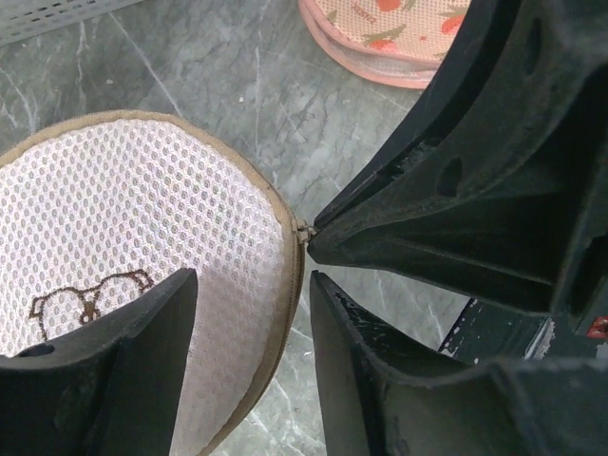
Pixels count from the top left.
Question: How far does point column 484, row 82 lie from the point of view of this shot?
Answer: about 8.4 cm

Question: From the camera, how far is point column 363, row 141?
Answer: about 34.7 cm

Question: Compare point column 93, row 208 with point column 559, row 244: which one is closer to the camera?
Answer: point column 559, row 244

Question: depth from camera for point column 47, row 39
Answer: about 31.7 cm

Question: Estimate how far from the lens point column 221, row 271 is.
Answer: about 15.4 cm

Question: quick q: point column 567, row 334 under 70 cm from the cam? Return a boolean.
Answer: true

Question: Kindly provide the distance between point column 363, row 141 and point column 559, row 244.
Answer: about 26.1 cm

